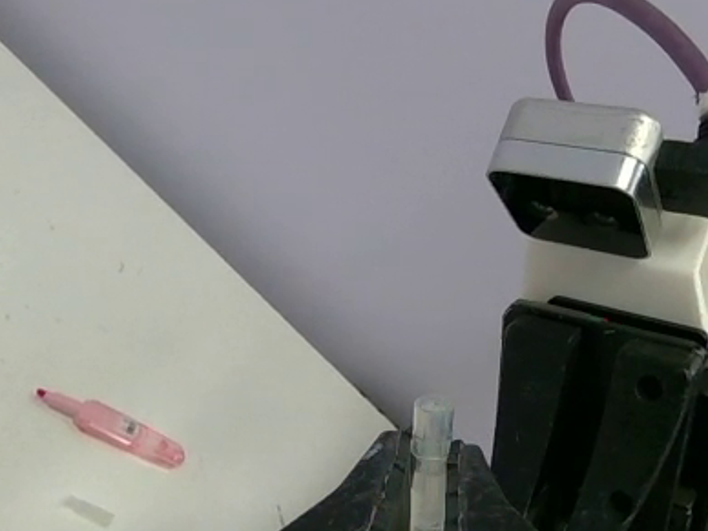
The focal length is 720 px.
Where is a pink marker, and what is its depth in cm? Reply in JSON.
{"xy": [95, 418], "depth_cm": 53.9}
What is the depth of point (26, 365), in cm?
53.1
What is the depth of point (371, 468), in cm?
12.2
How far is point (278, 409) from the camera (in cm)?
70.8
